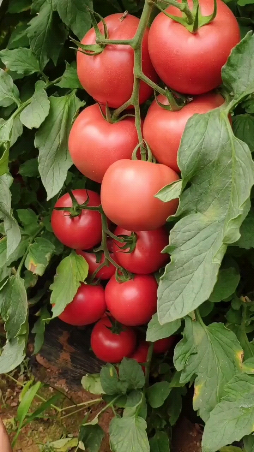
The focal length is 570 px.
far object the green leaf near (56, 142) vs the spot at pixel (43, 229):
The spot at pixel (43, 229)
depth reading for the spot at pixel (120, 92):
49 cm
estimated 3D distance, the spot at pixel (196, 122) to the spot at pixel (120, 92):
9 cm
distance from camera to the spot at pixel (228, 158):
43 cm
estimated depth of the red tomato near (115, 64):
47 cm
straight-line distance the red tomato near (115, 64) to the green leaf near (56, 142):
11 cm
